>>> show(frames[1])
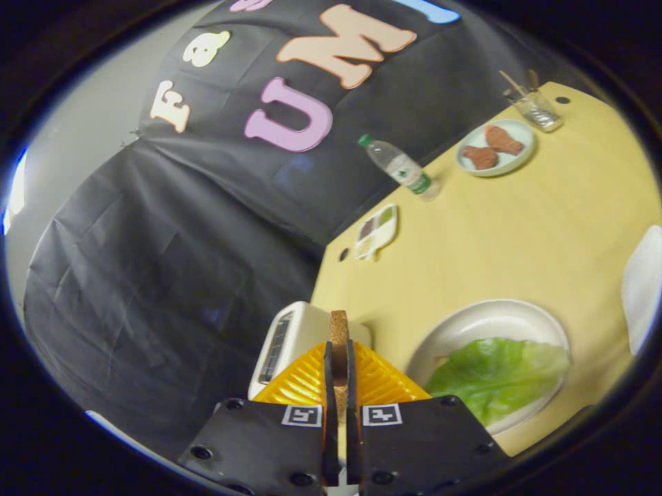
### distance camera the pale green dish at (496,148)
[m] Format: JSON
{"value_m": 0.335}

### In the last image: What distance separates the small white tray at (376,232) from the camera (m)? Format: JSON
{"value_m": 0.591}

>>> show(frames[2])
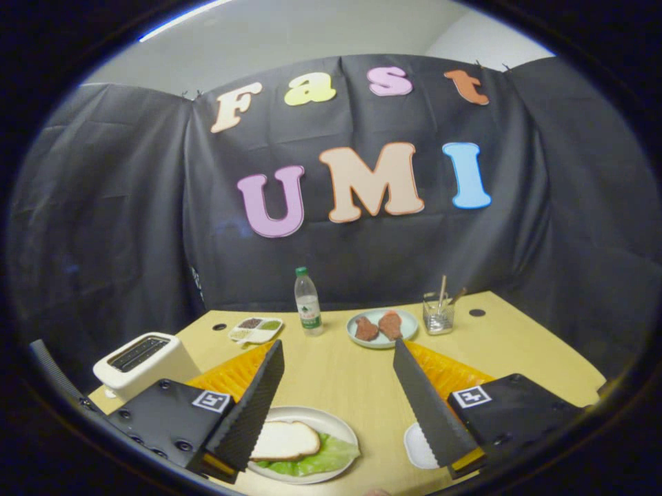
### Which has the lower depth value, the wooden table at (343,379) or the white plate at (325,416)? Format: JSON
{"value": "white plate"}

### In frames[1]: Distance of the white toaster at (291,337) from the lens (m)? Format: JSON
{"value_m": 0.278}

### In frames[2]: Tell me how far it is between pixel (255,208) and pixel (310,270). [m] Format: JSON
{"value_m": 0.383}

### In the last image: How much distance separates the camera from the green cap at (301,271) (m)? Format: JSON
{"value_m": 0.602}

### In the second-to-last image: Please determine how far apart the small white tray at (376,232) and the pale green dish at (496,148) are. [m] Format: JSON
{"value_m": 0.393}

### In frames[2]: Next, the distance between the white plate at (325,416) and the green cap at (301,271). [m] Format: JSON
{"value_m": 0.416}

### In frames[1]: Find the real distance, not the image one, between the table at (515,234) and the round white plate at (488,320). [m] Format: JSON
{"value_m": 0.155}

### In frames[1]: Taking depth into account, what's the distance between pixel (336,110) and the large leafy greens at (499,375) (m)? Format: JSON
{"value_m": 0.857}

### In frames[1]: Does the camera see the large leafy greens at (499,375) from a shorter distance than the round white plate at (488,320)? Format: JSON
{"value": true}

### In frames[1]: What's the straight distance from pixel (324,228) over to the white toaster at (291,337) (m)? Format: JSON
{"value_m": 0.796}

